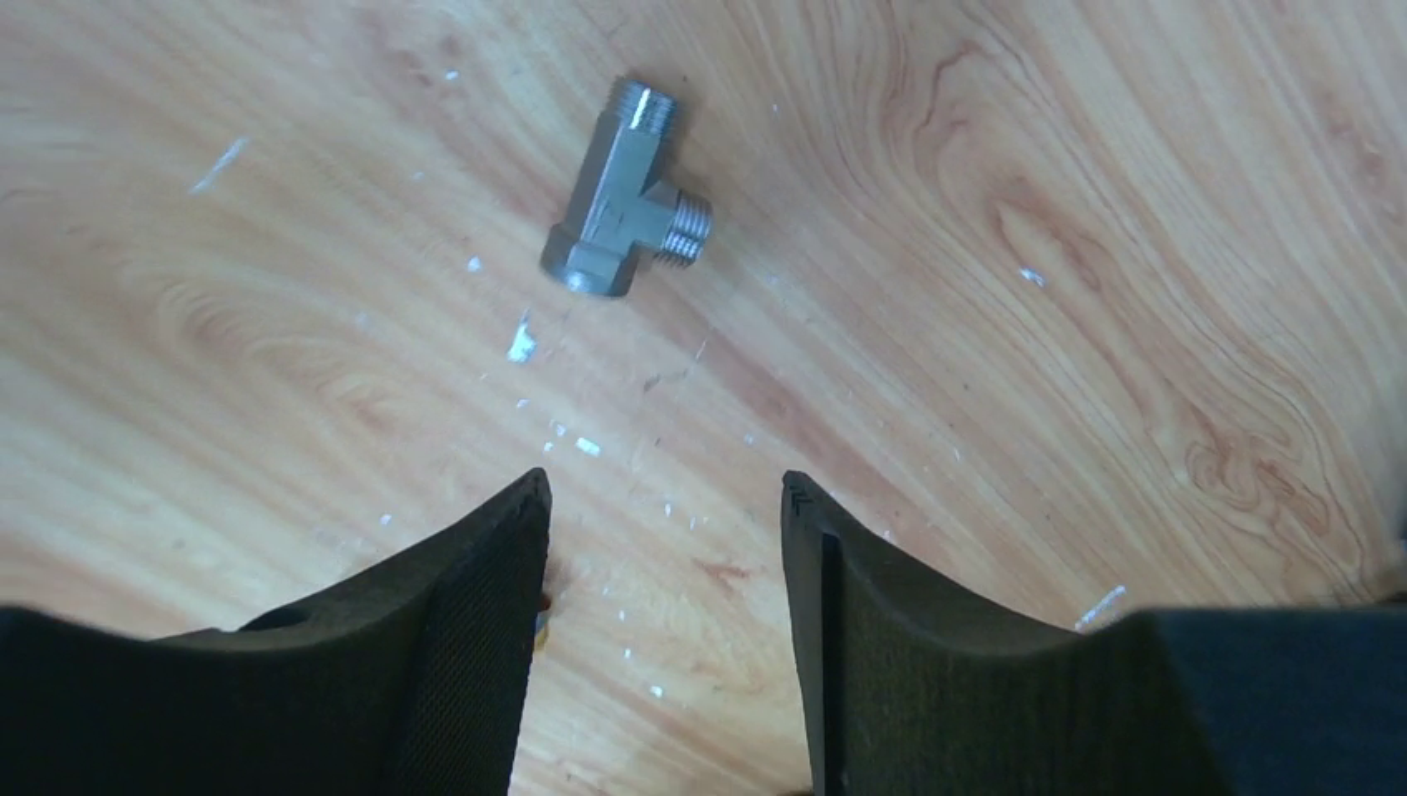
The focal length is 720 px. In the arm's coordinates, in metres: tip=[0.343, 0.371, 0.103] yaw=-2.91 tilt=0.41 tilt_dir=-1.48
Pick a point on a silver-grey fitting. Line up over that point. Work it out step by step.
Silver-grey fitting: pixel (632, 219)
Where the gripper would land: (662, 337)
Gap right in the picture ≈ -0.008 m
Gap up in the picture ≈ 0.042 m
Picture right, in the arm's axes = (cos(yaw), sin(yaw)) = (cos(-2.91), sin(-2.91)) = (-0.973, -0.230)
Picture up, in the arm's axes = (-sin(yaw), cos(yaw)) = (0.230, -0.973)
Move = gap right × picture right + gap up × picture up = -0.008 × (-0.973, -0.230) + 0.042 × (0.230, -0.973) = (0.017, -0.039) m
Goal = tip + move = (0.343, 0.371) + (0.017, -0.039) = (0.360, 0.332) m
Distance to move = √(0.017² + (-0.039)²) = 0.043 m
Already lined up (within 0.02 m)? 0.043 ≥ 0.02, so no
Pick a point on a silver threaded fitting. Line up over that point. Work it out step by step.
Silver threaded fitting: pixel (647, 106)
Where the gripper would land: (662, 337)
Gap right in the picture ≈ -0.003 m
Gap up in the picture ≈ 0.070 m
Picture right, in the arm's axes = (cos(yaw), sin(yaw)) = (cos(-2.91), sin(-2.91)) = (-0.973, -0.230)
Picture up, in the arm's axes = (-sin(yaw), cos(yaw)) = (0.230, -0.973)
Move = gap right × picture right + gap up × picture up = -0.003 × (-0.973, -0.230) + 0.070 × (0.230, -0.973) = (0.019, -0.067) m
Goal = tip + move = (0.343, 0.371) + (0.019, -0.067) = (0.362, 0.304) m
Distance to move = √(0.019² + (-0.067)²) = 0.070 m
Already lined up (within 0.02 m)? 0.070 ≥ 0.02, so no
